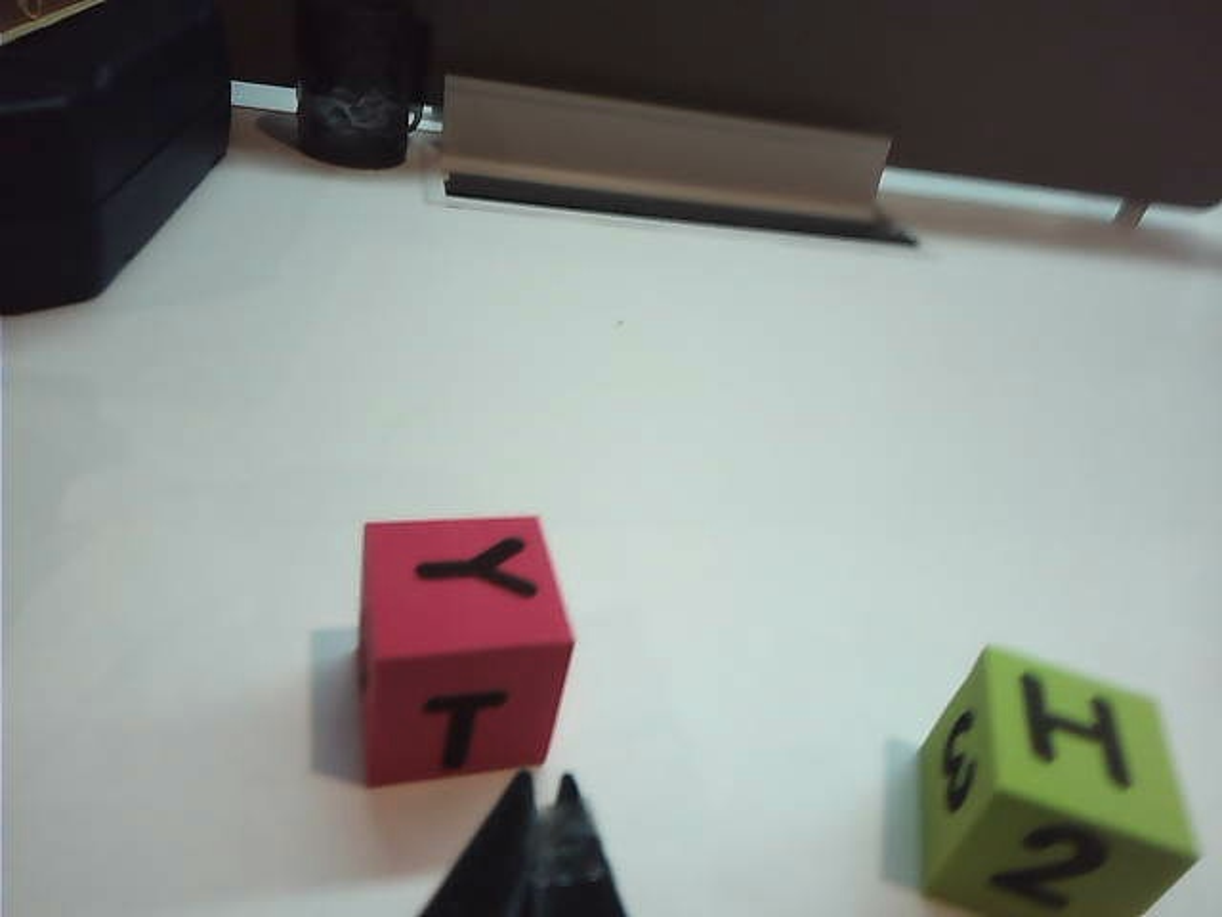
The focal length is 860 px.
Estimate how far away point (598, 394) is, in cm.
42.2
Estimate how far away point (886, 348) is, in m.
0.531
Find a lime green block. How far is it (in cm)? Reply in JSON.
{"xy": [1054, 776], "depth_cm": 22.0}
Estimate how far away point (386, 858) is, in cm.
21.9
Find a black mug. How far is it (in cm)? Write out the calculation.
Location: (359, 85)
Edge pixels: (300, 85), (421, 85)
Size in pixels = 421 − 300 = 121 px
Physical size ≈ 7.9 cm
Depth = focal length × physical size / size in pixels = 860 × 7.9 / 121 = 56.1 cm
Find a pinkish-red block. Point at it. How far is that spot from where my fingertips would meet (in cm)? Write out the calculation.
Where the fingertips would meet: pixel (542, 808), depth ≈ 9.5 cm
Pinkish-red block: pixel (463, 646), depth ≈ 21.3 cm
Forward = object depth − fingertip depth = 21.3 − 9.5 = 11.8 cm
Right of the fingertips ≈ -3.1 cm
Down from the fingertips ≈ 0.8 cm
Straight-line distance = √(forward² + right² + down²) = √(11.8² + (-3.1)² + 0.8²) = 12.2 cm
